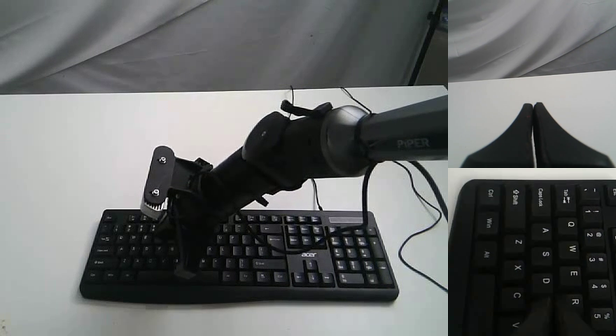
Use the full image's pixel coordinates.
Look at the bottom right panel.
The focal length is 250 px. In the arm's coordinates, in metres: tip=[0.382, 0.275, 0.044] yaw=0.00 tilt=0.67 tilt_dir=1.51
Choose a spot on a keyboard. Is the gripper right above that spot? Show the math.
Keyboard: pixel (546, 230)
Spot straight below the gripper: (548, 328)
Gap right in the image: about -0.003 m
Gap up in the image: about 0.066 m
Image right, in the arm's axes = (cos(yaw), sin(yaw)) = (cos(0.00), sin(0.00)) = (1.000, 0.000)
Image up, in the arm's axes = (-sin(yaw), cos(yaw)) = (0.000, 1.000)
Move = gap right * image right + gap up * image up = -0.003 * (1.000, 0.000) + 0.066 * (0.000, 1.000) = (-0.003, 0.066) m
Goal = tip + move = (0.382, 0.275) + (-0.003, 0.066) = (0.379, 0.341) m
Distance to move = sqrt((-0.003)^2 + 0.066^2) = 0.066 m
Lined up (within 0.02 m)? 0.066 >= 0.02, so no
